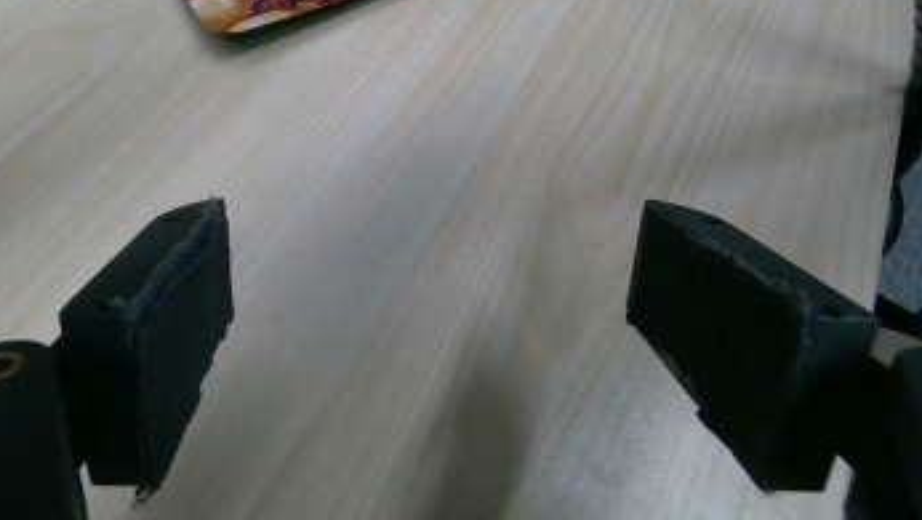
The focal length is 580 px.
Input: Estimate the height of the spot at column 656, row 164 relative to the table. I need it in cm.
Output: ~0.0 centimeters
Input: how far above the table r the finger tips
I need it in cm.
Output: ~3.6 centimeters
